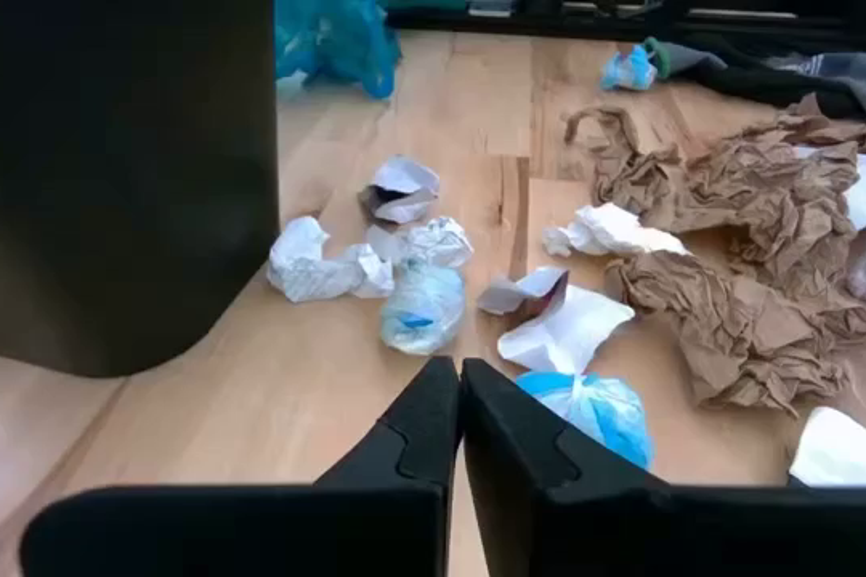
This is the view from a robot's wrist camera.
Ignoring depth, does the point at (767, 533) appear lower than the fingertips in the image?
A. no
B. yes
B
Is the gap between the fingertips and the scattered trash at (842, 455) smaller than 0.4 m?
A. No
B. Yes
B
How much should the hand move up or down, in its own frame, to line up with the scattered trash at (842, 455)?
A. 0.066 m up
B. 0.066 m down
B
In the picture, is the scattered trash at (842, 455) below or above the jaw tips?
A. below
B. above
A
